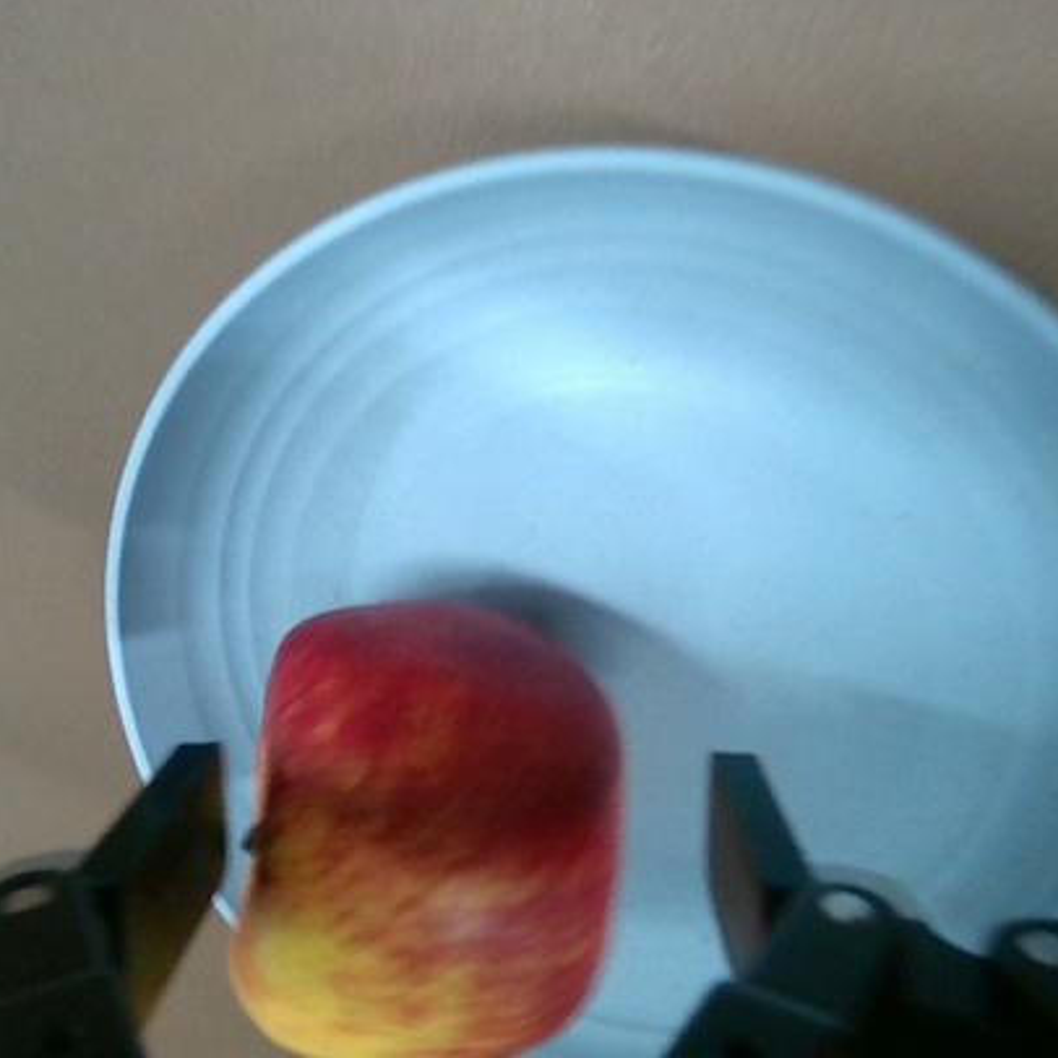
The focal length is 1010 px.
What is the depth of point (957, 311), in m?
0.151
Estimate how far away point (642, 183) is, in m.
0.157
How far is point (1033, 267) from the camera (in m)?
0.161
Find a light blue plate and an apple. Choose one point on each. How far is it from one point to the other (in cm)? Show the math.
Light blue plate: pixel (704, 413), depth ≈ 17.4 cm
Apple: pixel (426, 913), depth ≈ 13.9 cm
Gap across the image ≈ 8.3 cm
Depth gap = 17.4 - 13.9 = 3.5 cm
Straight-line distance = sqrt(gap across the image^2 + depth gap^2) = sqrt(8.3^2 + 3.5^2) = 9.0 cm
